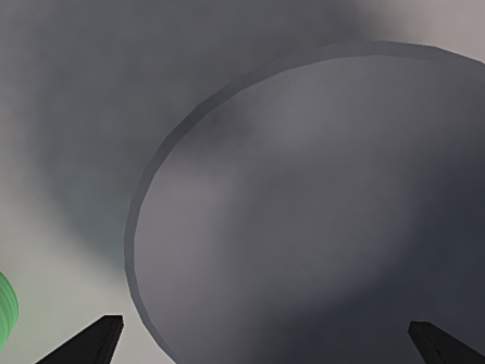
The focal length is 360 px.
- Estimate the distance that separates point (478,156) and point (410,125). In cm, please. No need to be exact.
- roughly 2 centimeters
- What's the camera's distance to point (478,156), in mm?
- roughly 108 millimeters
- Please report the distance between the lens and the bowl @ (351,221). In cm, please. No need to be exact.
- roughly 13 centimeters
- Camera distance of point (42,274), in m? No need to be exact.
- roughly 0.14 meters
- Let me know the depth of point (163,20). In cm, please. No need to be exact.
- roughly 11 centimeters
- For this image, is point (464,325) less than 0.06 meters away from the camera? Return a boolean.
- false
